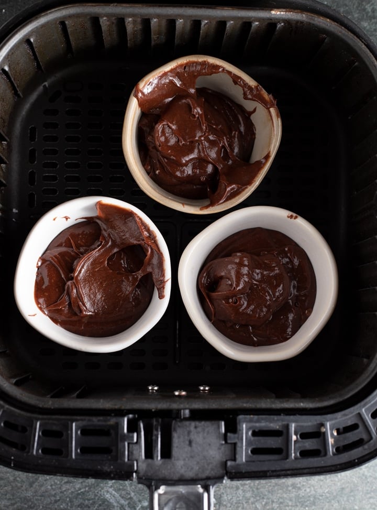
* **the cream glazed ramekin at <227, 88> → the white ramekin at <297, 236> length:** 9.5 cm
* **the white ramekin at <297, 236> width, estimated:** 9.0 cm
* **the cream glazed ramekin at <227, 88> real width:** 8.9 cm
